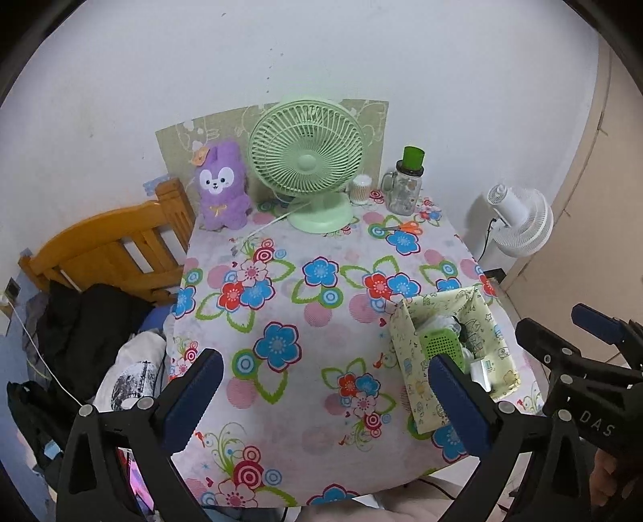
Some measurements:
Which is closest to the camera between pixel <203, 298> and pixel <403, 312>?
Pixel <403, 312>.
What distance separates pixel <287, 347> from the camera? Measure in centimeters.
41.9 centimeters.
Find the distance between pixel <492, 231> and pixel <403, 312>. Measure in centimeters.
68.8 centimeters.
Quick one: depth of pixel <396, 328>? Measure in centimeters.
38.4 centimeters.
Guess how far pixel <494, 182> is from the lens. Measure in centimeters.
75.8 centimeters.
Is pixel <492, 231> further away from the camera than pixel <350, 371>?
Yep.
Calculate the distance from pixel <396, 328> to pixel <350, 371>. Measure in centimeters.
10.5 centimeters.
